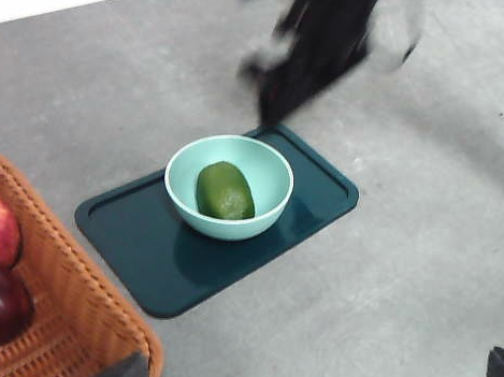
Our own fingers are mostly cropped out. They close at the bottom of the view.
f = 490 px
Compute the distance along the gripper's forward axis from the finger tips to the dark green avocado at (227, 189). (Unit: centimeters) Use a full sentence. Looking down the gripper's axis, the fingertips are behind the dark green avocado at (227, 189) by 35.3 centimeters.
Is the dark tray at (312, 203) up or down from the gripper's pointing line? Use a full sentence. In the gripper's frame, pointing straight at the dark tray at (312, 203) requires the gripper to move down.
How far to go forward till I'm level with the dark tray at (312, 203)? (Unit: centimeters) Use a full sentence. Only counting the approach direction, the dark tray at (312, 203) is forward of the fingertip plane by 41.8 centimeters.
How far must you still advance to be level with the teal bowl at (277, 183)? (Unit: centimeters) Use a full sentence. The axial distance from the jaws to the teal bowl at (277, 183) is 38.6 centimeters.
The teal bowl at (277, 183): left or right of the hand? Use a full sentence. The lateral correction needed for the teal bowl at (277, 183) is to the left.
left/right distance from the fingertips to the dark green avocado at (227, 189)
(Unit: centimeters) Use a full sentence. Compared with the fingertips, the dark green avocado at (227, 189) sits off to the side by 9.0 centimeters to the left.
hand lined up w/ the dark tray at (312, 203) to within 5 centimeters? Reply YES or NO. NO
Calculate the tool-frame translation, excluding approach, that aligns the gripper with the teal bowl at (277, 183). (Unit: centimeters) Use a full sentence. The in-plane displacement from the gripper axis to the teal bowl at (277, 183) amounts to 4.4 centimeters to the left and 4.3 centimeters down.
